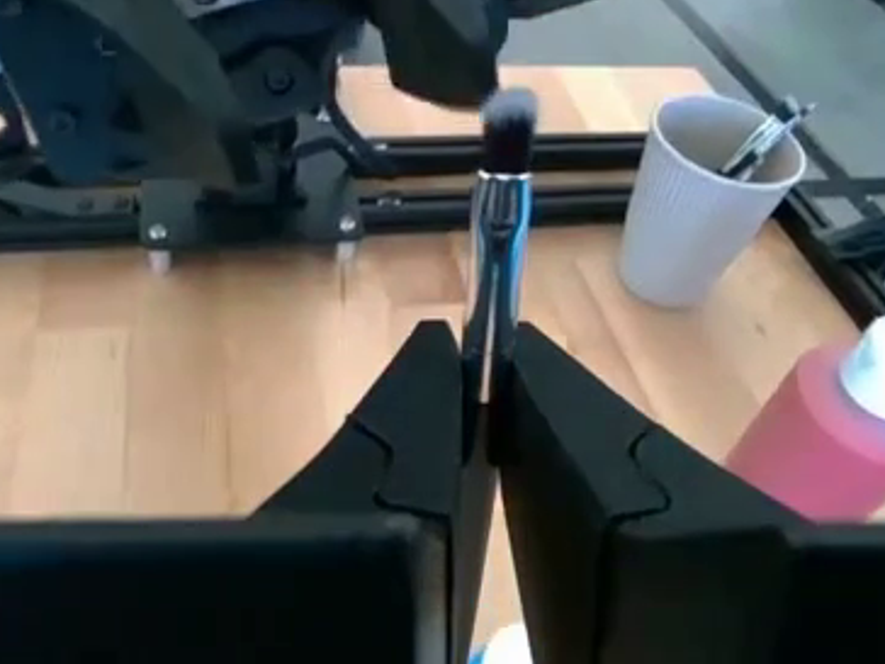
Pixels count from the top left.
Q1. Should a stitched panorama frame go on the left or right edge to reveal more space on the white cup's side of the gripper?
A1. right

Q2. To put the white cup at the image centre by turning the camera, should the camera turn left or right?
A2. right

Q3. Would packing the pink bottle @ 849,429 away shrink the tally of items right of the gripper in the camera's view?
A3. yes

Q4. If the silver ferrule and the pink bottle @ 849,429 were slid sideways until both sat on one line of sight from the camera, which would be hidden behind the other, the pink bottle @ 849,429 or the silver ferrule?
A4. the pink bottle

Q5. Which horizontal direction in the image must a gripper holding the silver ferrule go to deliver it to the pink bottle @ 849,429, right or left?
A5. right

